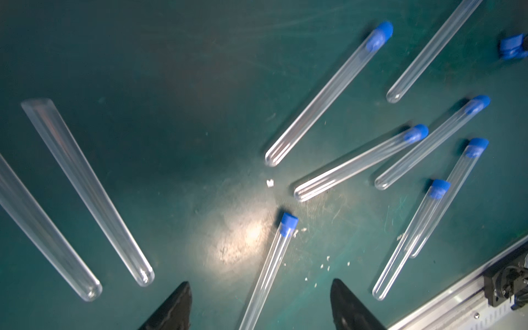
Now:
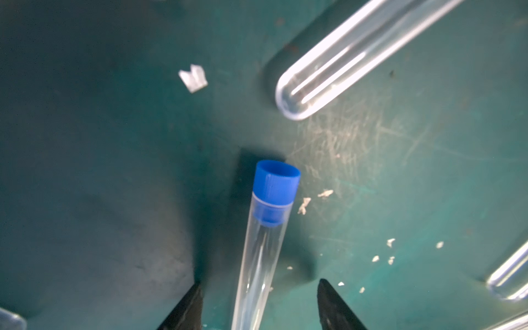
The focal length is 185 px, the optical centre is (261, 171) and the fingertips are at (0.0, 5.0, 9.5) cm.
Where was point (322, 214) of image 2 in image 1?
[301, 239]
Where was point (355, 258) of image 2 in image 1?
[313, 265]
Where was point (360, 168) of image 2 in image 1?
[317, 222]
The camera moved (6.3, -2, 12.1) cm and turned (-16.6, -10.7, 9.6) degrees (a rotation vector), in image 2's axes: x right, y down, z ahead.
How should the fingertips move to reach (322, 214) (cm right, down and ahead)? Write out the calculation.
In image 1: (301, 239)
Lens distortion: small, but non-square pixels can throw off triangulation
Depth ≈ 8.6 cm
Right of the camera = (x - centre x) * depth / focal length = (322 - 261) * 8.6 / 185 = 2.8 cm
Down from the camera = (y - centre y) * depth / focal length = (214 - 171) * 8.6 / 185 = 2.0 cm
From the fingertips = (right, down, depth) - fingertips = (2.8, 2.0, 8.6) - (0.0, 5.0, 9.5) = (2.8, -3.0, -0.9) cm
Between the fingers? no
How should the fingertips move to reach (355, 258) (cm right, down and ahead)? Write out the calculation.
In image 1: (313, 265)
Lens distortion: small, but non-square pixels can throw off triangulation
Depth ≈ 10.2 cm
Right of the camera ≈ 5.2 cm
Down from the camera ≈ 4.5 cm
From the fingertips = (right, down, depth) - fingertips = (5.2, 4.5, 10.2) - (0.0, 5.0, 9.5) = (5.2, -0.5, 0.7) cm
Between the fingers? no
